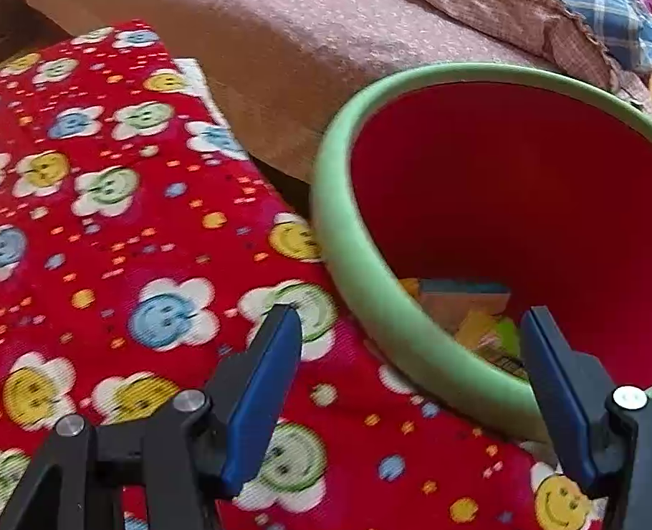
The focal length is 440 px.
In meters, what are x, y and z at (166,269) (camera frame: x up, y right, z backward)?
(-0.004, -0.072, -0.190)

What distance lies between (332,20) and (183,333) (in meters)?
0.53

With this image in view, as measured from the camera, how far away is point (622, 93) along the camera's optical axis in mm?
435

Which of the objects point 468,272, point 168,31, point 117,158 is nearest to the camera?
point 117,158

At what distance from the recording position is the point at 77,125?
243 millimetres

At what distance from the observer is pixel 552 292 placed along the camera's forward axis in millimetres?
352

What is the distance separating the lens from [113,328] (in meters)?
0.17

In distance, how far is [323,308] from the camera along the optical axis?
0.18 metres

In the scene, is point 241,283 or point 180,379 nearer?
point 180,379

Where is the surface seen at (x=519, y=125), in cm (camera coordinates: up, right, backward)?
(10.0, 13.9, -28.5)

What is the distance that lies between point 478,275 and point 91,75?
36.9cm

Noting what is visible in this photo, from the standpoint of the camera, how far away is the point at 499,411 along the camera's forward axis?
0.483ft

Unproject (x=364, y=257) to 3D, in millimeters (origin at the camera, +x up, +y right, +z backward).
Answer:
(3, 14, -166)

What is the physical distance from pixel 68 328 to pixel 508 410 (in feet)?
0.60

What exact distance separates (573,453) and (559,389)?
1.7 cm

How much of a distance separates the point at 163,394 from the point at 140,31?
0.996 ft

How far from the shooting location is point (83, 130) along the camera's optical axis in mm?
241

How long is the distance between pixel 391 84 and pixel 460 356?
0.542 feet

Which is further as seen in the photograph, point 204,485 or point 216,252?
point 216,252

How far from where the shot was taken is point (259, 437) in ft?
0.29

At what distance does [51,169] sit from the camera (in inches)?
8.73

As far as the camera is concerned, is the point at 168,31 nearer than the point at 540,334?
No

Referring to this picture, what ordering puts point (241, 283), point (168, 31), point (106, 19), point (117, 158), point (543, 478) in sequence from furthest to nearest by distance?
point (106, 19)
point (168, 31)
point (117, 158)
point (241, 283)
point (543, 478)
